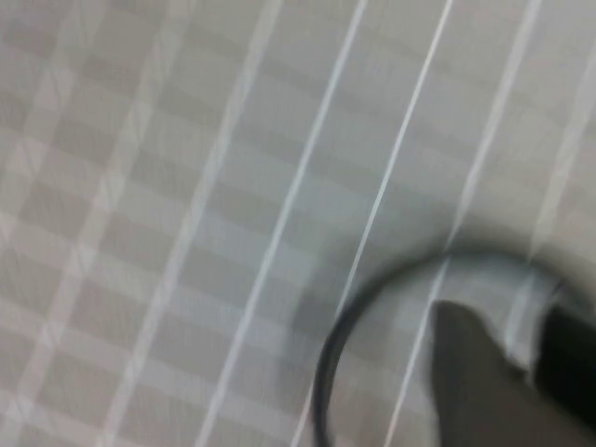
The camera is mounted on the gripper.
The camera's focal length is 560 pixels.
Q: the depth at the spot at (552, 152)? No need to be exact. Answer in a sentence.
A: The distance between the lens and the spot at (552, 152) is 39cm.
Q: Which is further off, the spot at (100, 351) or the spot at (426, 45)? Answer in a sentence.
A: Depth comparison of the spot at (100, 351) and the spot at (426, 45): the farther is the spot at (426, 45).
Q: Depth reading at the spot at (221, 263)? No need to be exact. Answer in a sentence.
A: The range from the camera to the spot at (221, 263) is 36cm.
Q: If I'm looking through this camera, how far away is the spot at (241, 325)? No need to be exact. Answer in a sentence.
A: As far as I can tell, the spot at (241, 325) is 35cm from the camera.
